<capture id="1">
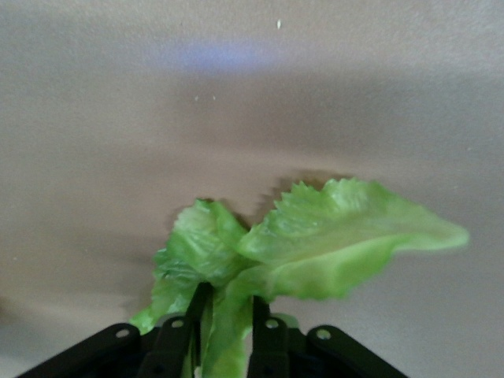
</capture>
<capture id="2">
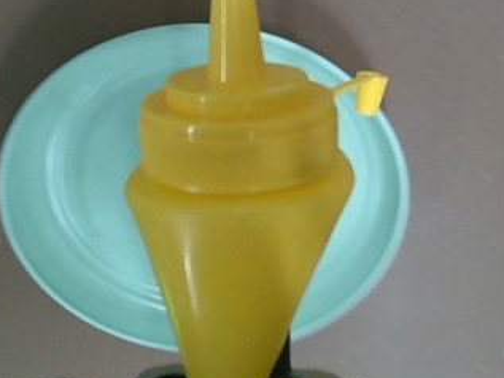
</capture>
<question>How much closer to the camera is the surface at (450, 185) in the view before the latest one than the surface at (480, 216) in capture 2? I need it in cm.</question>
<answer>20.6 cm</answer>
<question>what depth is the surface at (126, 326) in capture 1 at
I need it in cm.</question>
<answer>11.4 cm</answer>
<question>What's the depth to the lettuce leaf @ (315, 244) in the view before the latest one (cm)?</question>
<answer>12.9 cm</answer>
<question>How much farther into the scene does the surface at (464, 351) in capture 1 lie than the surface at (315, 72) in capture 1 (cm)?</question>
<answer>7.0 cm</answer>
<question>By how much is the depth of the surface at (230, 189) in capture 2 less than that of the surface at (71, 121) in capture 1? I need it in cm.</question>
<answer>2.2 cm</answer>
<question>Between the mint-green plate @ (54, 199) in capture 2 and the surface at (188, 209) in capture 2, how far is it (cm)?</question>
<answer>23.3 cm</answer>
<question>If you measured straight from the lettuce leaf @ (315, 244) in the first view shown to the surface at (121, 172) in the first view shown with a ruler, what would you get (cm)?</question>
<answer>9.2 cm</answer>
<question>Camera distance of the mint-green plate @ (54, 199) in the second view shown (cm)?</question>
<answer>32.2 cm</answer>
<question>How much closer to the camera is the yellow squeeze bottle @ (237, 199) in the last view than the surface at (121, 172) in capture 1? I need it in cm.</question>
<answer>3.1 cm</answer>
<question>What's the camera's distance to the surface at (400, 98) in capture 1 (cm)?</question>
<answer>12.5 cm</answer>
